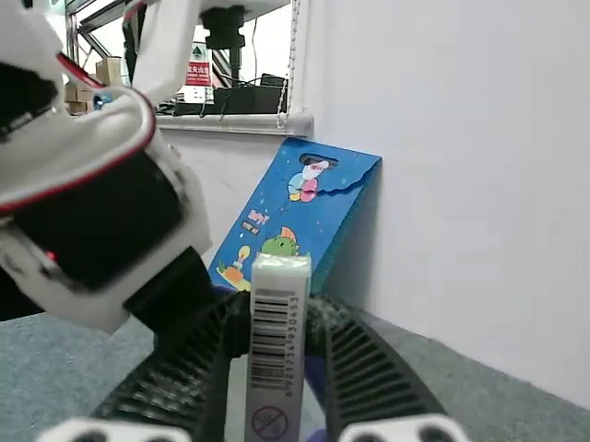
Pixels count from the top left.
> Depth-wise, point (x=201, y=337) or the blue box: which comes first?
point (x=201, y=337)
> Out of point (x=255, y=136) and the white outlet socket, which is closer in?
I can't tell, because I don't see any white outlet socket.
